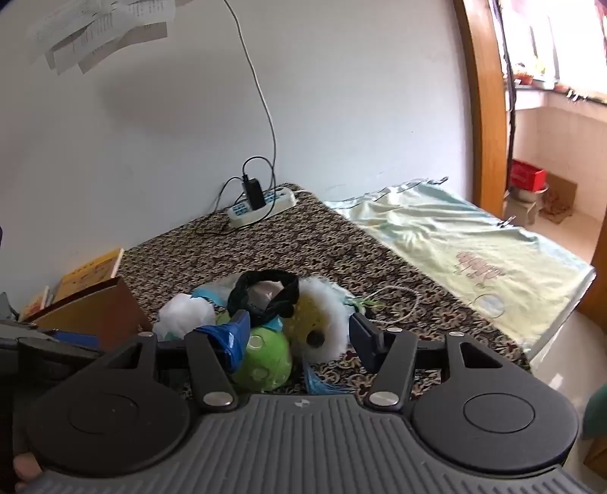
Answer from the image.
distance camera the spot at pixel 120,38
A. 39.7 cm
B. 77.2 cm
A
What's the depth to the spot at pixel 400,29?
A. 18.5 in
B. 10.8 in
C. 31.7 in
C
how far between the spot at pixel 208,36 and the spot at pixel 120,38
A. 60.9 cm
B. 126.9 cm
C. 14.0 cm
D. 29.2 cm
D
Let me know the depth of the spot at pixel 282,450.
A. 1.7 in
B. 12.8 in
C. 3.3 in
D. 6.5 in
A
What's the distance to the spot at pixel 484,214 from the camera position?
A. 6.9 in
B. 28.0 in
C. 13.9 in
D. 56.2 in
B
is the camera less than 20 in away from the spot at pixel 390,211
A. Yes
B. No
B
